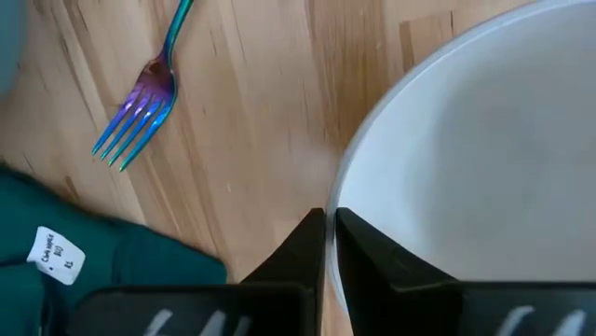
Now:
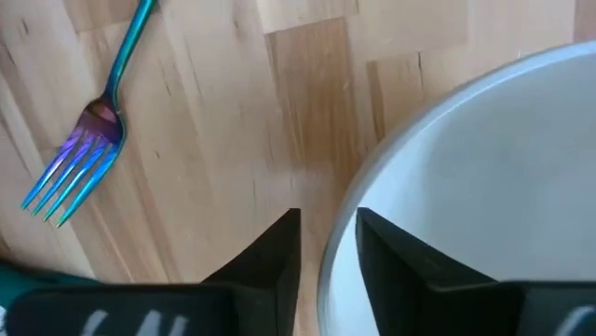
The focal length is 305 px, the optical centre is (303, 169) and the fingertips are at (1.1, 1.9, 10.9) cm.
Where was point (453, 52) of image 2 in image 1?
[485, 9]
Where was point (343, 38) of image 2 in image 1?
[377, 0]
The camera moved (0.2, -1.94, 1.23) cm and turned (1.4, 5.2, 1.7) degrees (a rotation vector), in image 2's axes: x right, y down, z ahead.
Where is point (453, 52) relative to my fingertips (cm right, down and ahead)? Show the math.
In image 1: (485, 9)
Lens distortion: small
Corrected for the turn = (485, 9) rotated by (-1.4, -5.2, -1.7) degrees = (443, 21)
Shift in y = 21 - 52 = -31 px
Pixels from centre = 21 - 169 = -148 px
Depth = (focal length * move down - pixels from centre * move ahead) / shift = (305 * (-1.94) - (-148) * 1.23) / (-31) = (-591.7 - (-182.04)) / (-31) = -409.66 / (-31) = 13.2 cm
Right of the camera = (x - centre x) * depth / focal length = (453 - 303) * 13.2 / 305 = 6.5 cm
Down from the camera = (y - centre y) * depth / focal length = (52 - 169) * 13.2 / 305 = -5.1 cm
From the fingertips = (right, down, depth) - fingertips = (6.5, -5.1, 13.2) - (1.1, 1.9, 10.9) = (5.4, -7.0, 2.3) cm
Between the fingers? no
